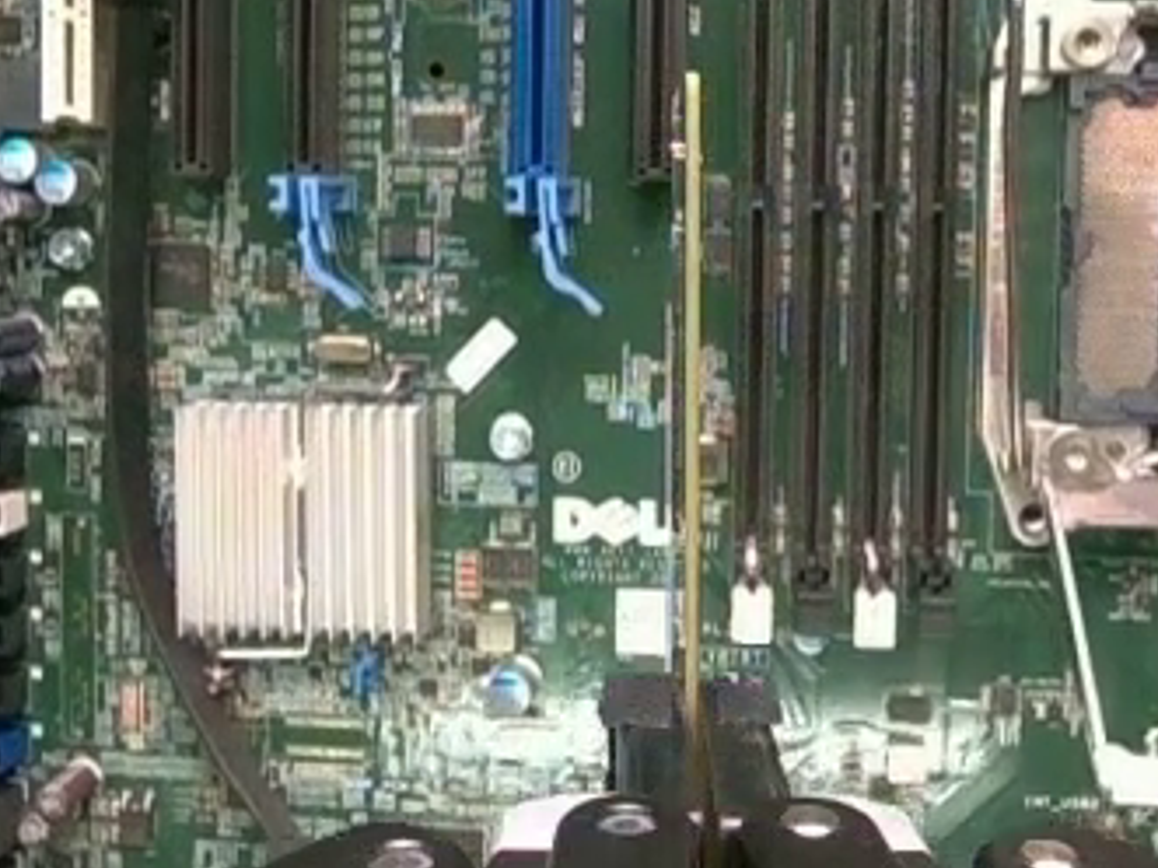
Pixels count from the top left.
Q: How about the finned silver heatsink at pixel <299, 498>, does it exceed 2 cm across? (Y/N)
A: Y.
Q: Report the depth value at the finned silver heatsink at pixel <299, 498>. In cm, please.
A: Roughly 24.5 cm.
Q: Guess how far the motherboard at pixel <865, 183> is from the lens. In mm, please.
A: Roughly 238 mm.
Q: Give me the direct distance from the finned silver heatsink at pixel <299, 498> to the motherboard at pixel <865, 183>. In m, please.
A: Roughly 0.114 m.
